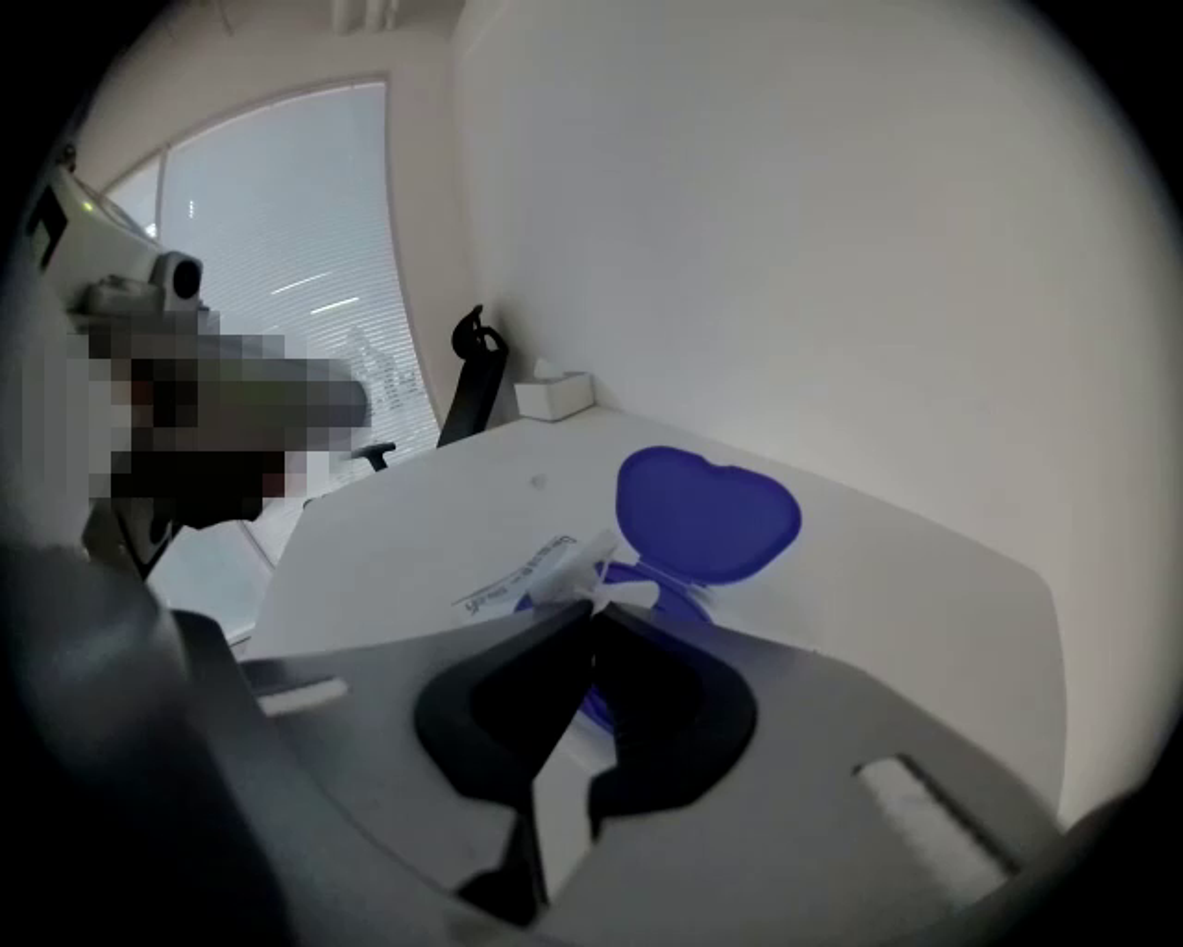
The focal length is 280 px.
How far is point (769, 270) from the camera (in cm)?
21.7
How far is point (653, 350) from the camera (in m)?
0.391
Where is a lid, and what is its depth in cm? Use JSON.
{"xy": [708, 524], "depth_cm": 15.2}
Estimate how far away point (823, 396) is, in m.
0.226
